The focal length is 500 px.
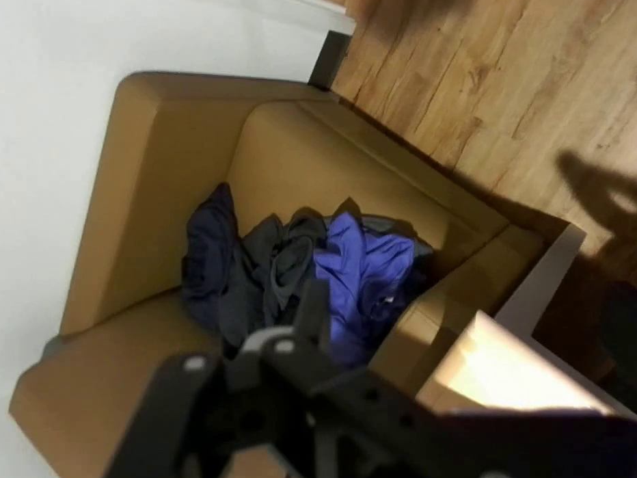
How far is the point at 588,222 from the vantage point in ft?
3.73

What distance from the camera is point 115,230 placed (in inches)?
38.96

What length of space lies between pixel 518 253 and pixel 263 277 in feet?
1.72

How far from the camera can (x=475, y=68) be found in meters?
1.21

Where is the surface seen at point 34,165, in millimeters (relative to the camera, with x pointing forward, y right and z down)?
(870, -459, -119)

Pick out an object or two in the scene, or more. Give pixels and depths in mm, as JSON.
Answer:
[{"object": "brown sofa", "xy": [314, 165], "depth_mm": 1012}]

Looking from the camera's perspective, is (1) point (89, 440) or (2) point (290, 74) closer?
(1) point (89, 440)

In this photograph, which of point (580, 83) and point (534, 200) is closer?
point (580, 83)

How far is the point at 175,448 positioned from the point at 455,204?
3.312 ft

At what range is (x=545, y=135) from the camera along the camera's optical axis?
115.4 cm

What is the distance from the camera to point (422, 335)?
2.241 ft

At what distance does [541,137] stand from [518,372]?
790mm

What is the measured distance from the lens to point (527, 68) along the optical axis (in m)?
1.15

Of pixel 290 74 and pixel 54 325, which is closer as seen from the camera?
pixel 54 325

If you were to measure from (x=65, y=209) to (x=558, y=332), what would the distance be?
44.85 inches

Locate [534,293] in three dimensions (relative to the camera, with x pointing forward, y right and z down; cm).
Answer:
(75.1, 33.7, 8.4)

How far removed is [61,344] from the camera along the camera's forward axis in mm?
1148

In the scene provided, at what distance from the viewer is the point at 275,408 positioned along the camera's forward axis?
0.12 m
